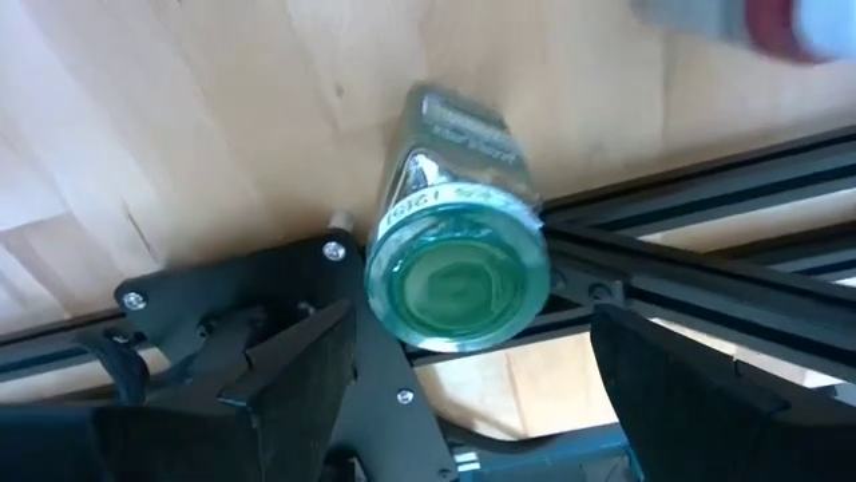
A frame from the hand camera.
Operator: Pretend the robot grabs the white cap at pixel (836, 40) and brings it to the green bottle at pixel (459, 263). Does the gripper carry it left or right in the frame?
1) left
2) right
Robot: 1)
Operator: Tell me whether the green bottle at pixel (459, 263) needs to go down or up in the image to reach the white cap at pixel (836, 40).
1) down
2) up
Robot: 2)
